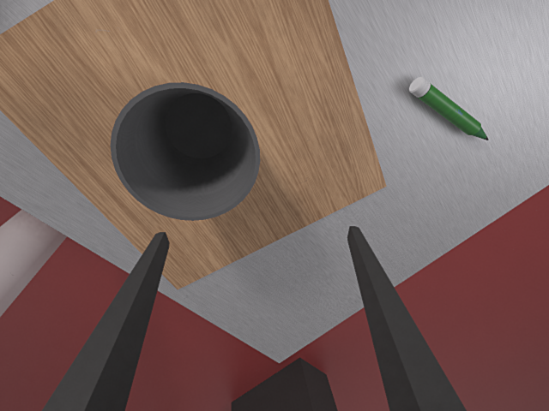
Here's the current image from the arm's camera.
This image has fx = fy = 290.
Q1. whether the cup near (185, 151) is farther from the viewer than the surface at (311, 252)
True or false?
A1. False.

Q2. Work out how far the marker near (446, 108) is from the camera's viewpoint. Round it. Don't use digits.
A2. Twenty-seven centimetres.

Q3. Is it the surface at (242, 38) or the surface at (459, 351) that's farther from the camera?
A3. The surface at (459, 351).

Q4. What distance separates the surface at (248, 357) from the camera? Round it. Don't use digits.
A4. One hundred fifty-five centimetres.

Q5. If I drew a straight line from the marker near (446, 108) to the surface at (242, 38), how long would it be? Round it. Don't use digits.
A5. Twenty centimetres.

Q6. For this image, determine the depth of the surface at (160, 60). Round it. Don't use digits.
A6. Twenty-three centimetres.

